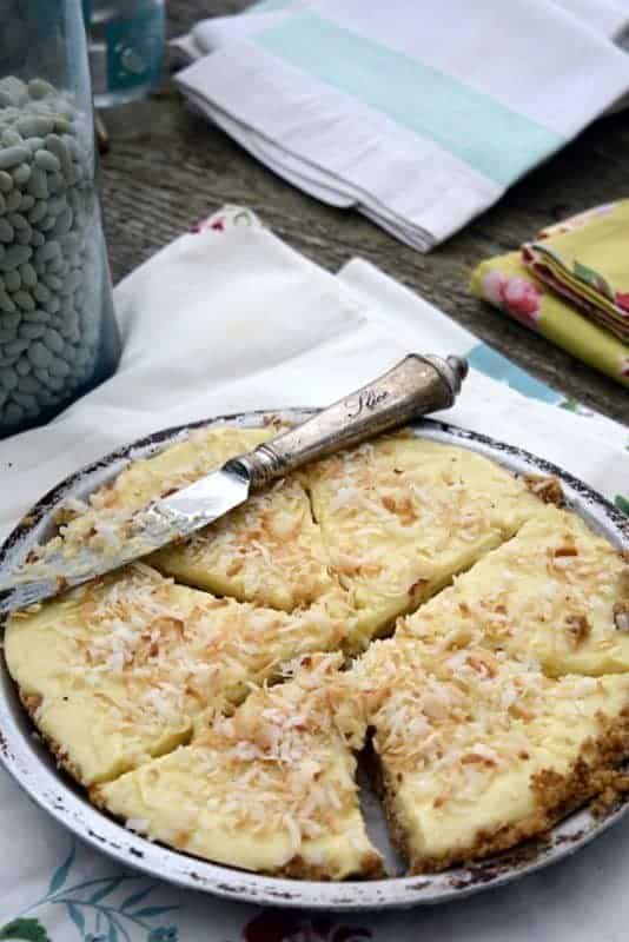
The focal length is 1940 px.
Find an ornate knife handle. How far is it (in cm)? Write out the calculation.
Pixel: (359, 417)
Edge pixels: (242, 473), (465, 363)
Span in pixels = √((465 − 242)² + (473 − 363)²) = 249 px
Physical span ≈ 9.5 cm
Depth = focal length × physical span ÷ span in pixels = 1940 × 9.5 ÷ 249 = 74.0 cm
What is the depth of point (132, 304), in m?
0.875
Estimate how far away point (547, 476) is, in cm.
72.6
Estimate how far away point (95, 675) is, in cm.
64.6
